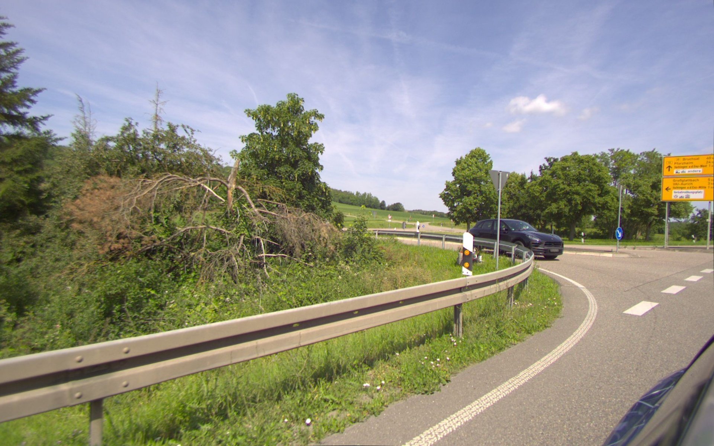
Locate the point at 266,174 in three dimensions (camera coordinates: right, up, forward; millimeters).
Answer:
(-3900, 1924, 16756)

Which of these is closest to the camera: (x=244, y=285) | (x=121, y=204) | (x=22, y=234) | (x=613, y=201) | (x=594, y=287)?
(x=594, y=287)

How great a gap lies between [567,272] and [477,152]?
4943 cm

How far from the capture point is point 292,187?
52.6 feet

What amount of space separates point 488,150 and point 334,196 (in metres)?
46.0

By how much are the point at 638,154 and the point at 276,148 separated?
7185 cm

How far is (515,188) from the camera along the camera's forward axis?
211 feet

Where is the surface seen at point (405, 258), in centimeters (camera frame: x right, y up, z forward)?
(247, -177, 1694)

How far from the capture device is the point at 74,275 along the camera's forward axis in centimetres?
982

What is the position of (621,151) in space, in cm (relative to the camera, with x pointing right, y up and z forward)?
(4725, 1132, 6479)

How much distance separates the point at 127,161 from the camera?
44.3 ft

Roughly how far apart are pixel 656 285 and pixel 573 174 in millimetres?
38967

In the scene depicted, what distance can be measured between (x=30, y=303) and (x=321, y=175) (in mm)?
11667

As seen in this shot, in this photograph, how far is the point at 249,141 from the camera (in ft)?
55.3

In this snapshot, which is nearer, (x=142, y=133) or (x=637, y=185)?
(x=142, y=133)

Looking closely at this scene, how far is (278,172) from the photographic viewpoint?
16252mm

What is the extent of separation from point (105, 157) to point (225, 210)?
20.2ft

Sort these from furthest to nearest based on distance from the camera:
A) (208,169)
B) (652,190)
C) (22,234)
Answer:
(652,190), (22,234), (208,169)

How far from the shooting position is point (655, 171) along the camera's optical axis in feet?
195

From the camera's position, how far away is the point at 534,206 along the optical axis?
53612 mm

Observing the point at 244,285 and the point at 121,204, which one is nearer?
the point at 121,204

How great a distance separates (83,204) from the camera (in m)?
8.70

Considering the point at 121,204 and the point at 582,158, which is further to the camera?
the point at 582,158
